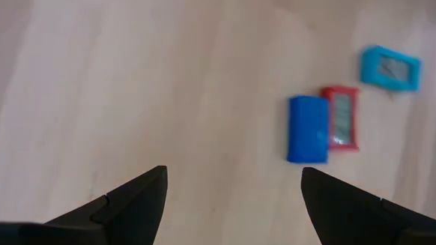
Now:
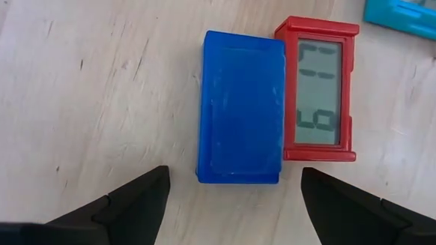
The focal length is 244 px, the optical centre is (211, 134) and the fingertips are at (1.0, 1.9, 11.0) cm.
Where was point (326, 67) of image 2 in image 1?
[344, 107]
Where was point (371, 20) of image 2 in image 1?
[364, 81]
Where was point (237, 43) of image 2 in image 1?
[310, 100]
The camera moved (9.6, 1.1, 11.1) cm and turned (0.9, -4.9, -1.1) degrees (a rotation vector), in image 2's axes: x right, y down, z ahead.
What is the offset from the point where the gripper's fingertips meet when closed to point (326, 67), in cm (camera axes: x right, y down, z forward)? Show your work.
Same point in image 1: (344, 107)
Lens distortion: small
With the camera's turn undone = (344, 107) rotated by (-0.9, 4.9, 1.1) degrees = (373, 112)
Parallax in x = 373 - 326 = 47 px
Pixels from centre = 373 - 211 = 162 px
Depth = (focal length · move right - pixels from centre · move ahead) / parallax = (244 · 9.6 - 162 · 11.1) / 47 = (2342.4 - 1798.2) / 47 = 544.2 / 47 = 11.6 cm
Right of the camera = (x - centre x) · depth / focal length = (326 - 211) · 11.6 / 244 = 5.5 cm
Down from the camera = (y - centre y) · depth / focal length = (67 - 134) · 11.6 / 244 = -3.2 cm
Offset = (right, down, depth) - fingertips = (5.5, -3.2, 11.6) - (1.0, 1.9, 11.0) = (4.5, -5.1, 0.6) cm
Would the fingertips close on that exact spot? no
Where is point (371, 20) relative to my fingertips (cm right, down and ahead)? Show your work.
Same point in image 1: (364, 81)
Lens distortion: small
With the camera's turn undone = (364, 81) rotated by (-0.9, 4.9, 1.1) degrees = (395, 85)
Parallax in y = 85 - 20 = 65 px
Pixels from centre = 85 - 134 = -49 px
Depth = (focal length · move down - pixels from centre · move ahead) / parallax = (244 · 1.1 - (-49) · 11.1) / 65 = (268.4 - (-543.9)) / 65 = 812.3 / 65 = 12.5 cm
Right of the camera = (x - centre x) · depth / focal length = (371 - 211) · 12.5 / 244 = 8.2 cm
Down from the camera = (y - centre y) · depth / focal length = (20 - 134) · 12.5 / 244 = -5.8 cm
Offset = (right, down, depth) - fingertips = (8.2, -5.8, 12.5) - (1.0, 1.9, 11.0) = (7.2, -7.7, 1.5) cm
Would the fingertips close on that exact spot? no
